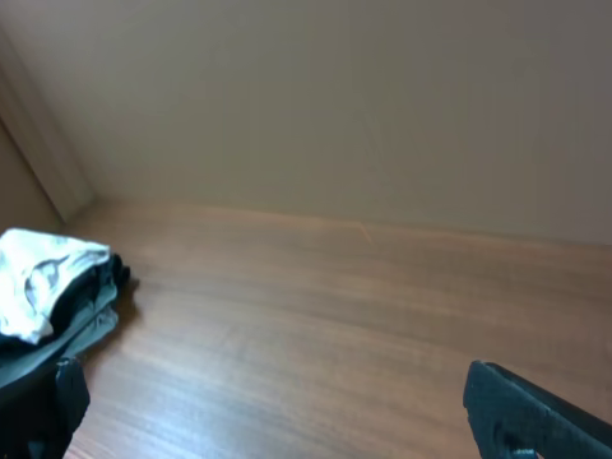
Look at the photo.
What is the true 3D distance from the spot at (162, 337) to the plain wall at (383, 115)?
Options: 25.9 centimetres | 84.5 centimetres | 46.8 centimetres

46.8 centimetres

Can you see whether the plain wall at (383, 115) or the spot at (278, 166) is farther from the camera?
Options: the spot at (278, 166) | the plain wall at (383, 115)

the spot at (278, 166)

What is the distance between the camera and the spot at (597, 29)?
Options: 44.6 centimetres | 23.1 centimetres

44.6 centimetres

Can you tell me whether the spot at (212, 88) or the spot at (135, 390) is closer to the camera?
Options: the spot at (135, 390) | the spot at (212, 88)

the spot at (135, 390)

